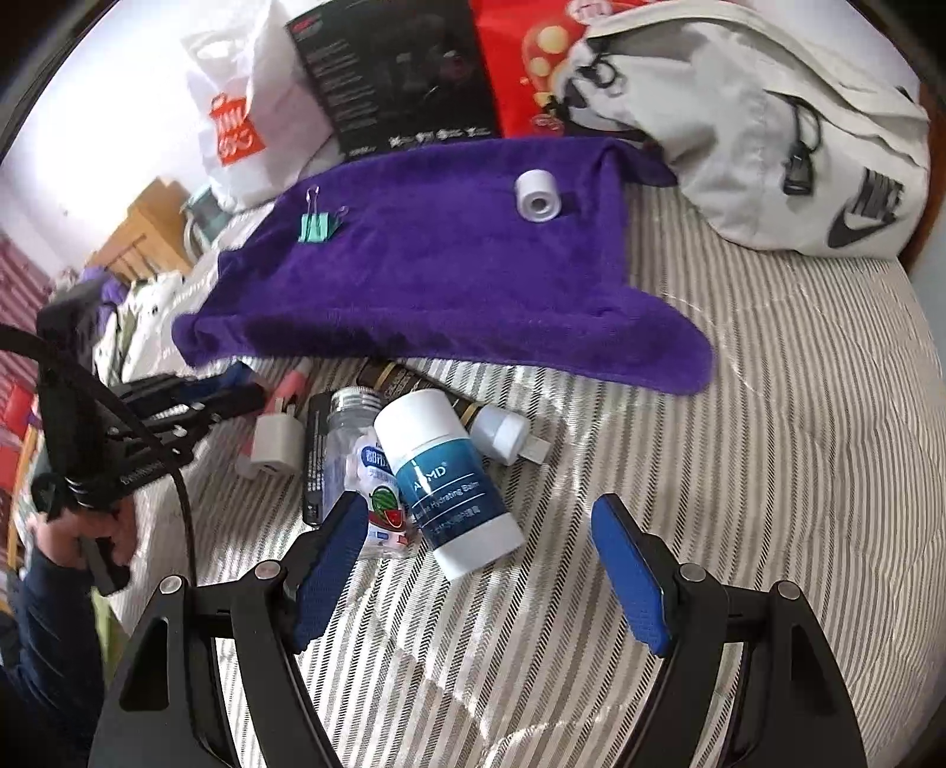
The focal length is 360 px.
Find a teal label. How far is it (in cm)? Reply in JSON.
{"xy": [451, 497], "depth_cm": 13.1}
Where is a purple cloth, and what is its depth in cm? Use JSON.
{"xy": [431, 267], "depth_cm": 23.5}
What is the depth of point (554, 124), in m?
0.269
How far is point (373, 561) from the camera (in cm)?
15.9
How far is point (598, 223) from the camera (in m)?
0.196
